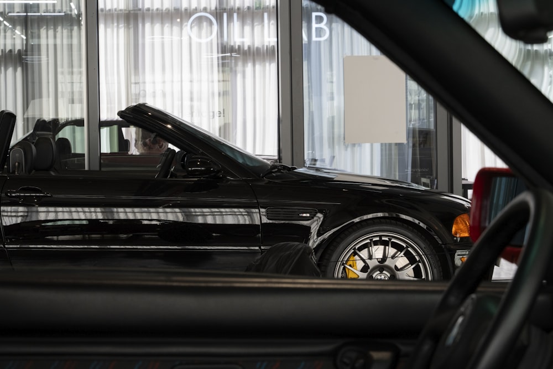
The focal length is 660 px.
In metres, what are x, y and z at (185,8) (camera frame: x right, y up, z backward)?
(-1.22, 2.36, -8.80)

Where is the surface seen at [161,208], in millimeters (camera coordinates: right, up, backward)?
(-778, -164, -4438)

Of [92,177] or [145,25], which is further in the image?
[145,25]

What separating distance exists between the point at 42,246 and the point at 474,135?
377 centimetres

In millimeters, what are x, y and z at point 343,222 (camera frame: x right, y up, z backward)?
(462, -264, -4559)

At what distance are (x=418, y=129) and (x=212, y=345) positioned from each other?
8005mm

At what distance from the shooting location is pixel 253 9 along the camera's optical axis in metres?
8.87

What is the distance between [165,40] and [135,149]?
170cm

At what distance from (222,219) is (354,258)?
96cm

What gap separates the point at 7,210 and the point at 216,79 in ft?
16.2

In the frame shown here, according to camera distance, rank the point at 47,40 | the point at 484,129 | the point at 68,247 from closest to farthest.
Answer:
the point at 484,129 < the point at 68,247 < the point at 47,40

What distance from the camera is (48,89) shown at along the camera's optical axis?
28.1 ft

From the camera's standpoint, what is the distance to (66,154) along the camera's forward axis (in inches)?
331

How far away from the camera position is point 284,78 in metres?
8.75

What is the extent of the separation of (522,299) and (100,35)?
28.0 ft

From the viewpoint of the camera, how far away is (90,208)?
4.43 metres

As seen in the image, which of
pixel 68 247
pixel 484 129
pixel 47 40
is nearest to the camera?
pixel 484 129

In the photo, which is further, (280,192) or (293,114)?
(293,114)

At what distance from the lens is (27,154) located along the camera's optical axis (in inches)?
178

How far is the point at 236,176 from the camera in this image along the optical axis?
465 centimetres

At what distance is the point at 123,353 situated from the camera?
4.75 ft

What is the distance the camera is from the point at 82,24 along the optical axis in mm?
8555

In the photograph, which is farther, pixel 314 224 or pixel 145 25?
pixel 145 25
